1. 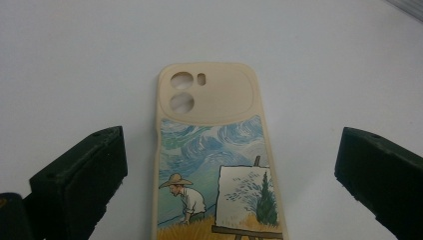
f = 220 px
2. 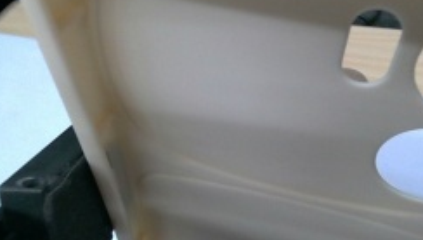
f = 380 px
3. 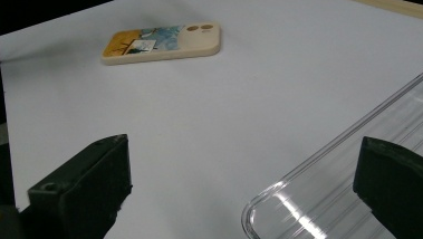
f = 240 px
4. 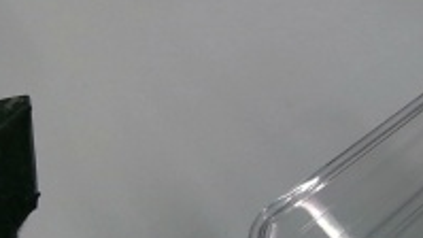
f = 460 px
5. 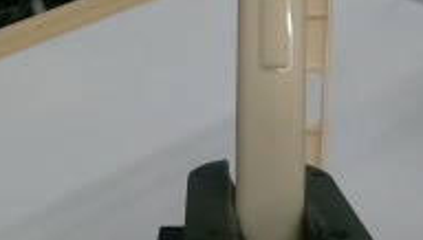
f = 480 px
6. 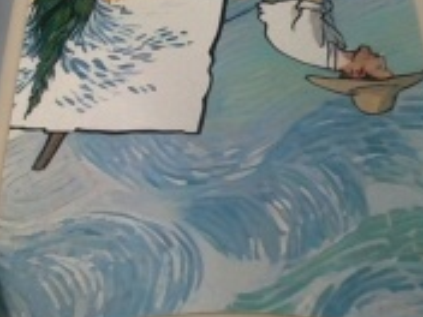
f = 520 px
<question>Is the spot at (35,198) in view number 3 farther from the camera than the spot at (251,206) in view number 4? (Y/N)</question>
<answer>N</answer>
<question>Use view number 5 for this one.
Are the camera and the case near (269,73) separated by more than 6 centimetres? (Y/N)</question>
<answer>Y</answer>
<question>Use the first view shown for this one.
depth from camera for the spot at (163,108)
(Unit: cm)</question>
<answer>about 17.0 centimetres</answer>
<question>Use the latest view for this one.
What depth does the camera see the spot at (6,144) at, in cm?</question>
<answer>about 8.0 centimetres</answer>
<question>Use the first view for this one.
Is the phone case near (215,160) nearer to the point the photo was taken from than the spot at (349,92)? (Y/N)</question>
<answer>Y</answer>
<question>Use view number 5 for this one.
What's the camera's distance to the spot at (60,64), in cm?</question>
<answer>about 36.5 centimetres</answer>
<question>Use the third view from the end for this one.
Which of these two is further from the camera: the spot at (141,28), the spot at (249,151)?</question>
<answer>the spot at (141,28)</answer>
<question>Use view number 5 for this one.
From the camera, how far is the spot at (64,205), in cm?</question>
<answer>about 25.7 centimetres</answer>
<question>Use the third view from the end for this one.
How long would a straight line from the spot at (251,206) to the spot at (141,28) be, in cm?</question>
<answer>about 12.3 centimetres</answer>
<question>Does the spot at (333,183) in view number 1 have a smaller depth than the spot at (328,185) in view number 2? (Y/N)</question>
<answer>N</answer>
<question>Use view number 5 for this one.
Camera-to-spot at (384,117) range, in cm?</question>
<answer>about 28.2 centimetres</answer>
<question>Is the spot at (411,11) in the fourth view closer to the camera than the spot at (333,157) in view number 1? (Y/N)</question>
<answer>N</answer>
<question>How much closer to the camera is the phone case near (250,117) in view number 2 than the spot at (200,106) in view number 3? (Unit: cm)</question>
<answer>18.9 centimetres</answer>
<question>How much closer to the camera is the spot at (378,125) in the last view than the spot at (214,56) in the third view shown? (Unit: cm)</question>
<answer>23.5 centimetres</answer>
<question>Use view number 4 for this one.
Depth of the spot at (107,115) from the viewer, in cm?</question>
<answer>about 22.4 centimetres</answer>
